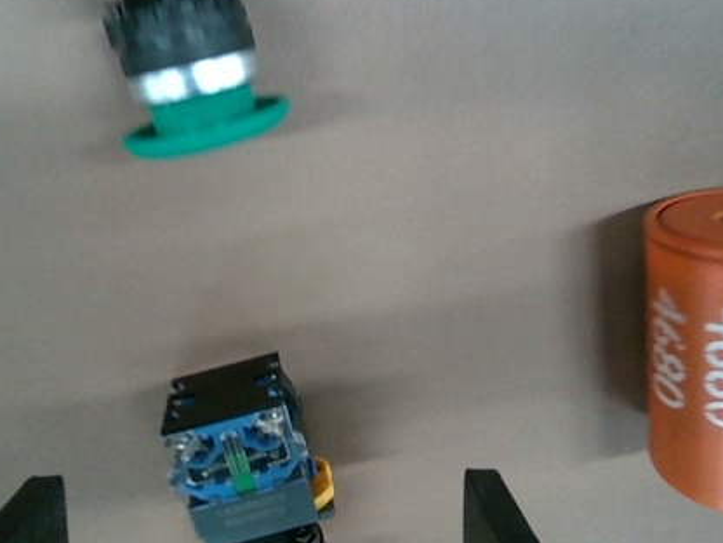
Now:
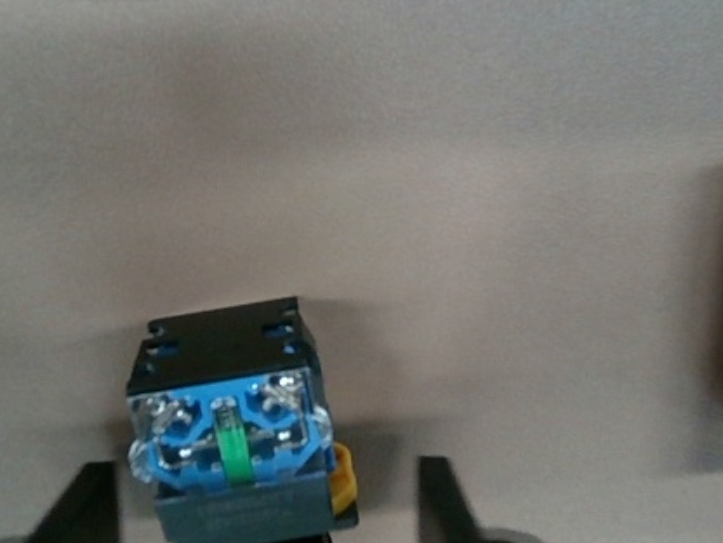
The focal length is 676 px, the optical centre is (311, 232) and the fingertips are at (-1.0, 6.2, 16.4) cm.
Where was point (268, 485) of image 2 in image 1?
[266, 491]
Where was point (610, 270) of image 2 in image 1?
[509, 310]
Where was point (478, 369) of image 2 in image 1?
[421, 390]
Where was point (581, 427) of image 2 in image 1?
[509, 428]
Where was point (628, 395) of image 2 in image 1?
[542, 402]
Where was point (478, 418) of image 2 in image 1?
[427, 426]
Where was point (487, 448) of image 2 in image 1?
[439, 447]
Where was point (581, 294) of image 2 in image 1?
[490, 329]
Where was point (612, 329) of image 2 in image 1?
[519, 352]
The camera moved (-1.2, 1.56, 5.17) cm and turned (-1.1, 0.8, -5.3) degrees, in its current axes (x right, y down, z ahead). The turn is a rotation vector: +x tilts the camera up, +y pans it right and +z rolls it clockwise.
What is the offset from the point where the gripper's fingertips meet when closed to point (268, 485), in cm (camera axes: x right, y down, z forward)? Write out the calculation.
Same point in image 1: (266, 491)
Lens distortion: small
With the camera's turn undone = (266, 491) rotated by (1.1, -0.8, 5.3) degrees = (234, 471)
Disparity in x = 234 − 268 = -34 px
Pixels from centre = 234 − 311 = -77 px
Depth = (focal length × move right − pixels from centre × move ahead) ÷ disparity = (676 × (-1.2) − (-77) × 5.17) ÷ (-34) = (-811.2 − (-398.09)) ÷ (-34) = -413.11 ÷ (-34) = 12.2 cm
Right of the camera = (x − centre x) × depth ÷ focal length = (268 − 311) × 12.2 ÷ 676 = -0.8 cm
Down from the camera = (y − centre y) × depth ÷ focal length = (485 − 232) × 12.2 ÷ 676 = 4.6 cm
Offset = (right, down, depth) − fingertips = (-0.8, 4.6, 12.2) − (-1.0, 6.2, 16.4) = (0.2, -1.6, -4.2) cm
Would the fingertips close on that exact spot? no
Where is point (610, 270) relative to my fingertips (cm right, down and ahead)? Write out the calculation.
Same point in image 1: (509, 310)
Lens distortion: small
With the camera's turn undone = (509, 310) rotated by (1.1, -0.8, 5.3) degrees = (491, 314)
Disparity in x = 491 − 610 = -119 px
Pixels from centre = 491 − 311 = 180 px
Depth = (focal length × move right − pixels from centre × move ahead) ÷ disparity = (676 × (-1.2) − 180 × 5.17) ÷ (-119) = (-811.2 − 930.6) ÷ (-119) = -1741.8 ÷ (-119) = 14.6 cm
Right of the camera = (x − centre x) × depth ÷ focal length = (610 − 311) × 14.6 ÷ 676 = 6.5 cm
Down from the camera = (y − centre y) × depth ÷ focal length = (270 − 232) × 14.6 ÷ 676 = 0.8 cm
Offset = (right, down, depth) − fingertips = (6.5, 0.8, 14.6) − (-1.0, 6.2, 16.4) = (7.5, -5.4, -1.8) cm
Would the fingertips close on that exact spot? no
